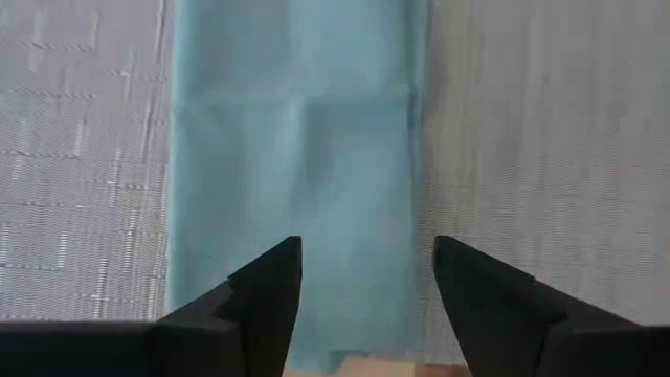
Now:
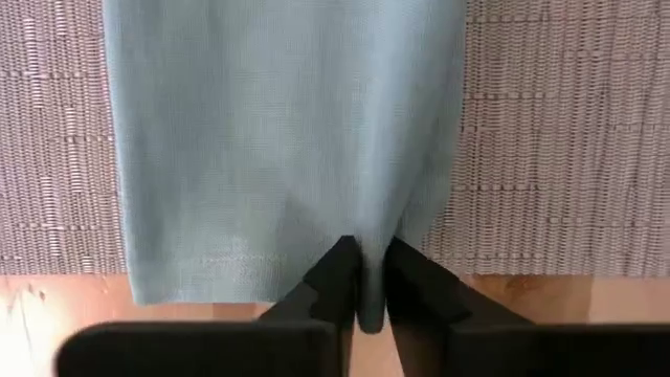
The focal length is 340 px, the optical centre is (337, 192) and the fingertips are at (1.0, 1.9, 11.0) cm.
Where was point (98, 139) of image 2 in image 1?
[151, 235]
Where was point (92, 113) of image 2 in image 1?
[151, 215]
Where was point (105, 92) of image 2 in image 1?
[163, 202]
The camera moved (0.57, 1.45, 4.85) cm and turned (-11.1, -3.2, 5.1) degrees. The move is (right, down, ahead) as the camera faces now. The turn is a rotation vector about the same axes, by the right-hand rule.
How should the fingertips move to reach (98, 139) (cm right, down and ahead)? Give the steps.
Match in image 1: (151, 235)
Lens distortion: small
Without the rotation = (151, 235) rotated by (11.1, 3.2, -5.1) degrees = (178, 184)
Shift in x = 178 − 98 = 80 px
Pixels from centre = 178 − 337 = -159 px
Depth = (focal length × move right − pixels from centre × move ahead) ÷ shift = (340 × 0.57 − (-159) × 4.85) ÷ 80 = (193.8 − (-771.15)) ÷ 80 = 964.95 ÷ 80 = 12.1 cm
Right of the camera = (x − centre x) × depth ÷ focal length = (98 − 337) × 12.1 ÷ 340 = -8.5 cm
Down from the camera = (y − centre y) × depth ÷ focal length = (139 − 192) × 12.1 ÷ 340 = -1.9 cm
From the fingertips = (right, down, depth) − fingertips = (-8.5, -1.9, 12.1) − (1.0, 1.9, 11.0) = (-9.5, -3.8, 1.1) cm
Between the fingers? no
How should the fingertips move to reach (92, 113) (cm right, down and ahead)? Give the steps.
Match in image 1: (151, 215)
Lens distortion: small
Without the rotation = (151, 215) rotated by (11.1, 3.2, -5.1) degrees = (175, 164)
Shift in x = 175 − 92 = 83 px
Pixels from centre = 175 − 337 = -162 px
Depth = (focal length × move right − pixels from centre × move ahead) ÷ shift = (340 × 0.57 − (-162) × 4.85) ÷ 83 = (193.8 − (-785.7)) ÷ 83 = 979.5 ÷ 83 = 11.8 cm
Right of the camera = (x − centre x) × depth ÷ focal length = (92 − 337) × 11.8 ÷ 340 = -8.5 cm
Down from the camera = (y − centre y) × depth ÷ focal length = (113 − 192) × 11.8 ÷ 340 = -2.7 cm
From the fingertips = (right, down, depth) − fingertips = (-8.5, -2.7, 11.8) − (1.0, 1.9, 11.0) = (-9.5, -4.6, 0.8) cm
Between the fingers? no
